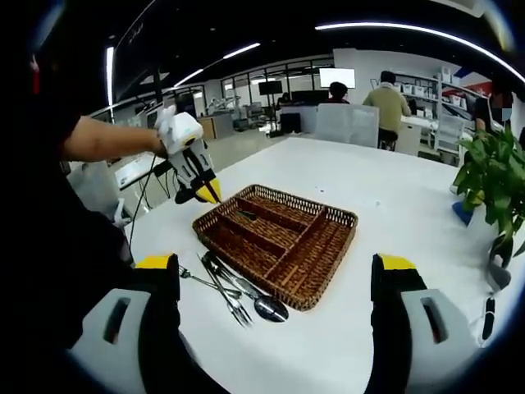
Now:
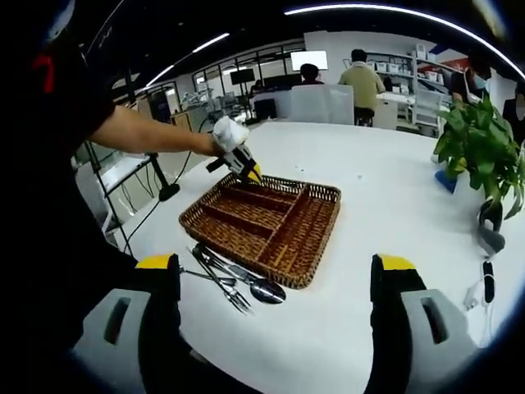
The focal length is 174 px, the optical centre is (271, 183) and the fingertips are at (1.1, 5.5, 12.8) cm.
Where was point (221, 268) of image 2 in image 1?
[229, 279]
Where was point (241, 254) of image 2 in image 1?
[250, 269]
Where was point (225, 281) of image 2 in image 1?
[230, 293]
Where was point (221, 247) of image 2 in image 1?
[231, 259]
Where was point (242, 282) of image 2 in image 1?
[247, 296]
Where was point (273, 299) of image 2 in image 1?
[276, 317]
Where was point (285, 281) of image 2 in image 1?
[290, 301]
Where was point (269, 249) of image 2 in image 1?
[279, 268]
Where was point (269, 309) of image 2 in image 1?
[270, 327]
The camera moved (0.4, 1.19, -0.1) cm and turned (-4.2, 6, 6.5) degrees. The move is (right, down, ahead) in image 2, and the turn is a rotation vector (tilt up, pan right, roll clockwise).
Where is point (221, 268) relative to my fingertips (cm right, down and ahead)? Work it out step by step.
In image 1: (229, 279)
Lens distortion: too large to triangulate
Depth by eye: about 32.8 cm
Right of the camera: about -10.6 cm
Down from the camera: about 18.1 cm
From the fingertips = (right, down, depth) - fingertips = (-10.6, 18.1, 32.8) - (1.1, 5.5, 12.8) = (-11.7, 12.6, 20.0) cm
Between the fingers? no
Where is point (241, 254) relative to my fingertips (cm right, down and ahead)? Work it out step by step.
In image 1: (250, 269)
Lens distortion: small
Without the rotation = (250, 269) rotated by (4.2, -6, -6.5) degrees = (241, 258)
Shift in y = 258 - 254 = 4 px, too small to triangulate
Depth by eye: about 30.0 cm
Right of the camera: about -5.5 cm
Down from the camera: about 13.3 cm
From the fingertips = (right, down, depth) - fingertips = (-5.5, 13.3, 30.0) - (1.1, 5.5, 12.8) = (-6.6, 7.8, 17.2) cm
Between the fingers? no
